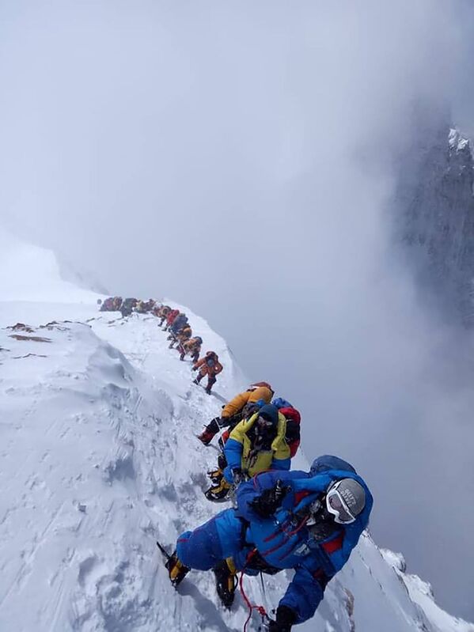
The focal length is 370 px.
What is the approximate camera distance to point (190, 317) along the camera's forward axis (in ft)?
106

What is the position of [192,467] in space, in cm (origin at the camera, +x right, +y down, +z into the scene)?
(-92, 312, 757)

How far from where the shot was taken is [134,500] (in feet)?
17.5

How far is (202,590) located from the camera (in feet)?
16.1

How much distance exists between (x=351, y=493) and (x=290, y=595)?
1251 millimetres

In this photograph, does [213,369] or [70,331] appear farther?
[213,369]

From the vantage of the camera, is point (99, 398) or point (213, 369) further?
point (213, 369)

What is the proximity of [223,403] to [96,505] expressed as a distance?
891cm

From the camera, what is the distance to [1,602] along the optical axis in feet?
10.7

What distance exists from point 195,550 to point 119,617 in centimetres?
99

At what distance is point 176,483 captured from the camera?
664 cm

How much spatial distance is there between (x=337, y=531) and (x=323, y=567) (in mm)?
399

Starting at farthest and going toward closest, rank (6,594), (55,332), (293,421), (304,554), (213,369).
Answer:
(213,369) → (55,332) → (293,421) → (304,554) → (6,594)

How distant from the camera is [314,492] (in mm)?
4281

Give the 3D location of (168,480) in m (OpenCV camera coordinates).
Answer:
(-1.21, 2.93, 6.53)

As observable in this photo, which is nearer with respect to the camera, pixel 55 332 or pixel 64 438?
pixel 64 438

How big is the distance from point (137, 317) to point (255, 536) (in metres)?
23.9

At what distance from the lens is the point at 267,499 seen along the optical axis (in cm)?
418

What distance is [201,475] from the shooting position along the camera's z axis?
7504 millimetres

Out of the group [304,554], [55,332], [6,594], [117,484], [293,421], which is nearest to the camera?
[6,594]

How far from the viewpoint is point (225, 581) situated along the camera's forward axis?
4988 mm

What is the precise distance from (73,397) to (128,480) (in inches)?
67.9

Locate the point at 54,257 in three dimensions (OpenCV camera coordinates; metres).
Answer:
(-36.40, -11.71, 73.25)
